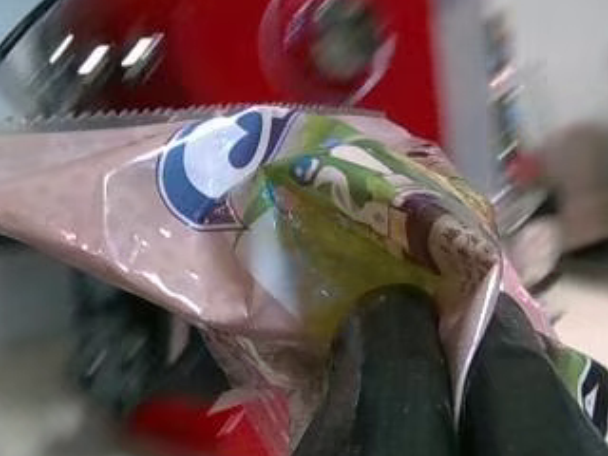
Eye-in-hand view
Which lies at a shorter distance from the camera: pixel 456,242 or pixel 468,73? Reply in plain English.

Comparing pixel 456,242 with pixel 468,73, the nearer to the camera is pixel 456,242.

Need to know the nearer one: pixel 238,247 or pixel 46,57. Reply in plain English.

Looking at pixel 238,247 and pixel 46,57, the camera sits closer to pixel 238,247.

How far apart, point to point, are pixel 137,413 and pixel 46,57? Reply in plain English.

The real-world distance between pixel 137,413 and pixel 46,57 is approximately 19.1 centimeters.

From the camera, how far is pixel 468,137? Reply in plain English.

Pixel 468,137 is at a depth of 46.4 centimeters.

